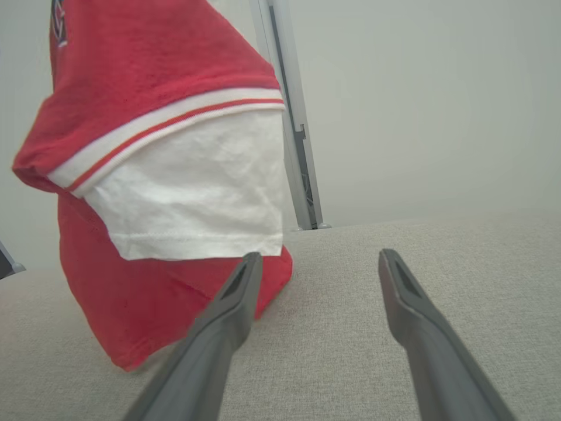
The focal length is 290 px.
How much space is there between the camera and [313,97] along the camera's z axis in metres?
0.654

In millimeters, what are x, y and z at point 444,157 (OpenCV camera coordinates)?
(378, -124, 637)

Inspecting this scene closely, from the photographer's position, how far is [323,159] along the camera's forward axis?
704 mm

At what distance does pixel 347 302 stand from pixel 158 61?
0.244 m

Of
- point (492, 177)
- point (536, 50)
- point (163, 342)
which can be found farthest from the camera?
point (492, 177)

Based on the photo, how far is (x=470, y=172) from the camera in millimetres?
635

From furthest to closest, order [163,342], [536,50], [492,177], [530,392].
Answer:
[492,177], [536,50], [163,342], [530,392]

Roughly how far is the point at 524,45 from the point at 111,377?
2.705 feet

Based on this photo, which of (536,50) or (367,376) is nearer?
(367,376)

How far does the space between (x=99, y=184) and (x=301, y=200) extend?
0.605 metres

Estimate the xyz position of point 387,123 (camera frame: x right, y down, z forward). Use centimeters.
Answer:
(24.0, -19.6, 63.7)

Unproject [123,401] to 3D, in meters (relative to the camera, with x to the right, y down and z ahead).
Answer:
(-0.127, 0.155, 0.235)

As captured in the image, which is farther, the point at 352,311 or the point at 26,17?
the point at 26,17

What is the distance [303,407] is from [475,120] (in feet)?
2.169

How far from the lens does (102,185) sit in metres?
0.175

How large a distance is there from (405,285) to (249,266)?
5.1 cm

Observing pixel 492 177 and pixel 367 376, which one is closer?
pixel 367 376

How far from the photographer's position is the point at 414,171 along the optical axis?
2.179 feet

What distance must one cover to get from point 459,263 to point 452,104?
1.447ft

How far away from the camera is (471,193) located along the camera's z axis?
0.653 metres

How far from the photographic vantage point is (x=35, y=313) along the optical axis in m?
0.402

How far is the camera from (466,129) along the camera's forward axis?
0.603 meters

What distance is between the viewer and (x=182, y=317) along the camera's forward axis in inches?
10.00
